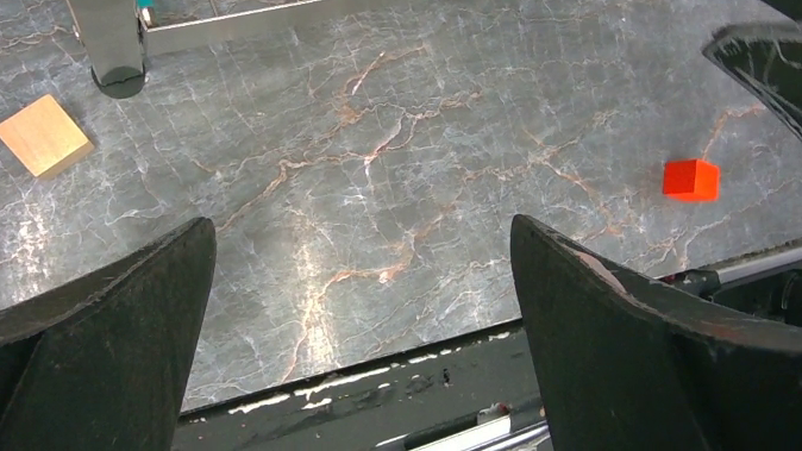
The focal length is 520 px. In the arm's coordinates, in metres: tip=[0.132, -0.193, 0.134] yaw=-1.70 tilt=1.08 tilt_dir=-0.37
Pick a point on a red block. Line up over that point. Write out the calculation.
Red block: pixel (694, 174)
Going straight down, the gripper lands at: (264, 236)
Error right in the picture ≈ 0.300 m
Error up in the picture ≈ 0.041 m
Picture right, in the arm's axes = (cos(yaw), sin(yaw)) = (cos(-1.70), sin(-1.70)) = (-0.129, -0.992)
Picture up, in the arm's axes = (-sin(yaw), cos(yaw)) = (0.992, -0.129)
Move = error right · picture right + error up · picture up = 0.300 · (-0.129, -0.992) + 0.041 · (0.992, -0.129) = (0.002, -0.303) m
New position = tip + move = (0.132, -0.193) + (0.002, -0.303) = (0.134, -0.496) m
Length of the move = √(0.002² + (-0.303)²) = 0.303 m
Lined up to begin with (within 0.02 m)? 0.303 ≥ 0.02, so no
